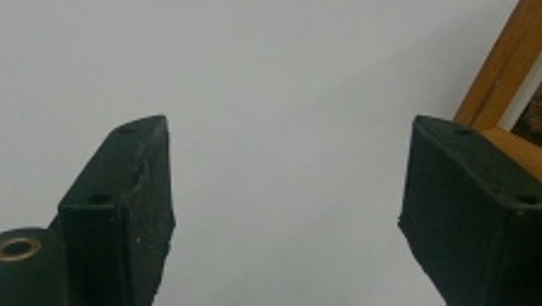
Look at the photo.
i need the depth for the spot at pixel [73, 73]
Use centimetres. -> 22.1 cm.
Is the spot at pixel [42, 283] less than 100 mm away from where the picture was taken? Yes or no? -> Yes.
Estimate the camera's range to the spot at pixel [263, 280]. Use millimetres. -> 159 mm.
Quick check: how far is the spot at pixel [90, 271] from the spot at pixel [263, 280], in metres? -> 0.087 m.
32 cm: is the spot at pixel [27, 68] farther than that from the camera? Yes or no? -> No.
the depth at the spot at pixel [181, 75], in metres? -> 0.227 m.
